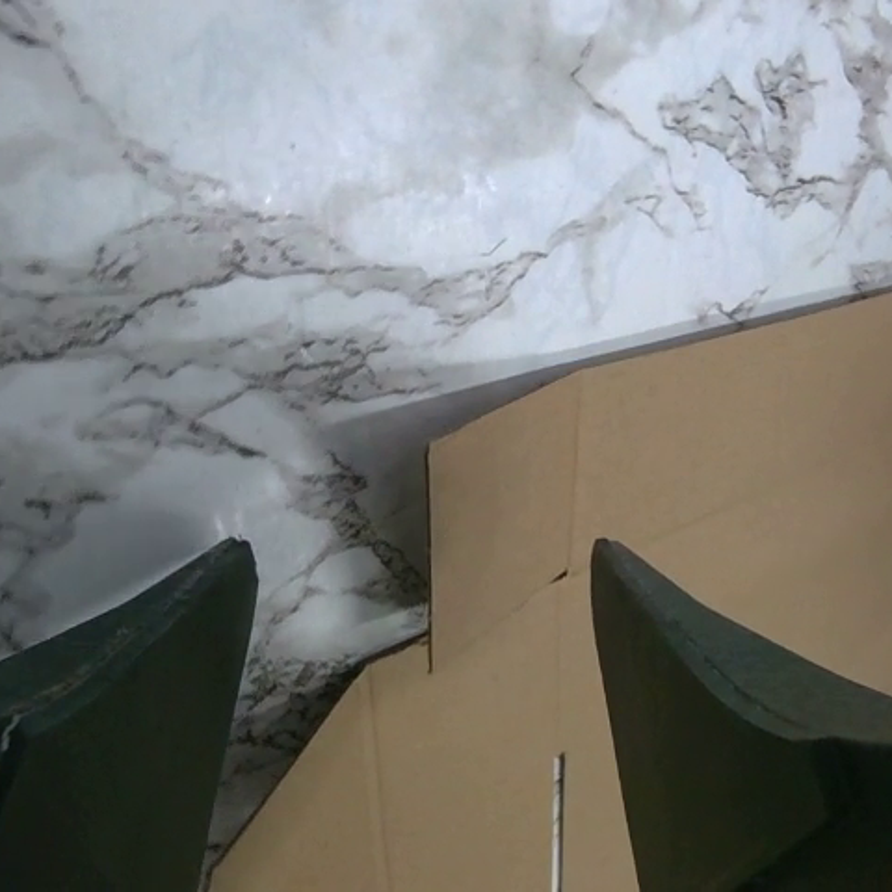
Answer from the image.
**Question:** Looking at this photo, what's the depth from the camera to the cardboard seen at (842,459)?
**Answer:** 30.1 centimetres or so.

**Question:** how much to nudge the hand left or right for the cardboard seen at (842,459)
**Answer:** Looks like 15.2 centimetres right.

